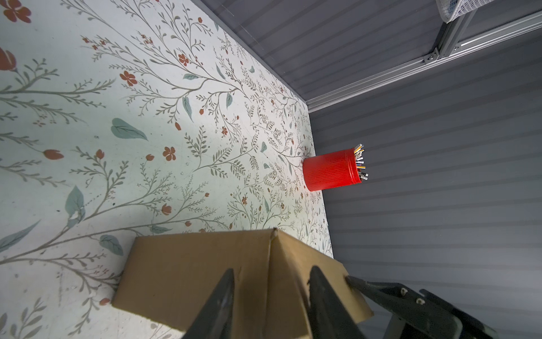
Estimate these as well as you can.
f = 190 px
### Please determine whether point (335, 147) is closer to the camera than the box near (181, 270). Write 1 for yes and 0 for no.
0

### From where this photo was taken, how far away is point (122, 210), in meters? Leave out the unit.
0.174

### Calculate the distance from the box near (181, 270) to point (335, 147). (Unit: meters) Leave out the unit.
0.756

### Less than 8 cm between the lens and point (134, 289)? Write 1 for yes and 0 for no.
0

